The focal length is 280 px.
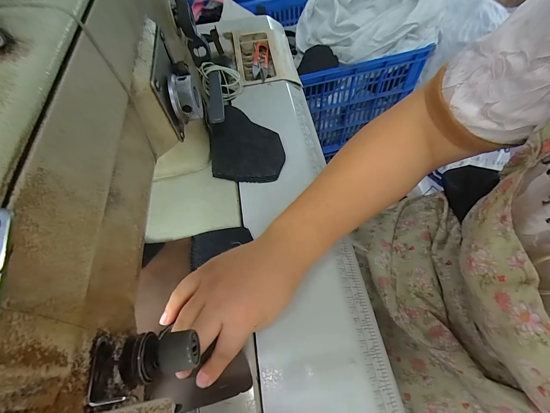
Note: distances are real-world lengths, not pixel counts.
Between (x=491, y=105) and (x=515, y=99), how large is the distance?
0.016 m

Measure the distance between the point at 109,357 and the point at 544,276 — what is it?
292 mm

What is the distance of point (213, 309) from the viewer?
8.76 inches

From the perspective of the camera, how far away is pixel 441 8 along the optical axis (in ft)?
2.170

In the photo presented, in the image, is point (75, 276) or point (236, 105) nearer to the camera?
point (75, 276)

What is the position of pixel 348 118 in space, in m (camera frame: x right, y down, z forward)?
(0.214, -0.258, 0.808)

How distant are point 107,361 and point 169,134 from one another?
0.539 feet

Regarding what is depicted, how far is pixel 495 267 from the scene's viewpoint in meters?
0.220

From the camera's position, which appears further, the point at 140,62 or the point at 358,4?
the point at 358,4

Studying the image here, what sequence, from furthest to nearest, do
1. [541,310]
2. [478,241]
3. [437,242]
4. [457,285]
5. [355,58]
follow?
1. [355,58]
2. [437,242]
3. [457,285]
4. [478,241]
5. [541,310]

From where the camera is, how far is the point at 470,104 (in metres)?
0.235

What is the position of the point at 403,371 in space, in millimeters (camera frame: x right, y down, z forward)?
(182, 233, 392)

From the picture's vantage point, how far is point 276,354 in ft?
0.829

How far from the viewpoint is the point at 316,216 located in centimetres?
26.1

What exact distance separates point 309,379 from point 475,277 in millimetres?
170

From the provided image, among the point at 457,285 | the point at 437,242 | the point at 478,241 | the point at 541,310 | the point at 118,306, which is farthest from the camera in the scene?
the point at 437,242

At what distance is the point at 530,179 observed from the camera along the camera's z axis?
8.44 inches

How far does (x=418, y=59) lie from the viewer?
2.272 feet

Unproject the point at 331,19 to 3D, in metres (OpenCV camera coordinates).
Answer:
(0.141, -0.467, 0.693)

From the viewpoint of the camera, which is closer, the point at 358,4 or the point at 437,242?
the point at 437,242

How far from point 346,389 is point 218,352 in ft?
0.376

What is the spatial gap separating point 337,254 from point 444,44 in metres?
0.843

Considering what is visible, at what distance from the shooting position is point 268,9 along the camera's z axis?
881mm
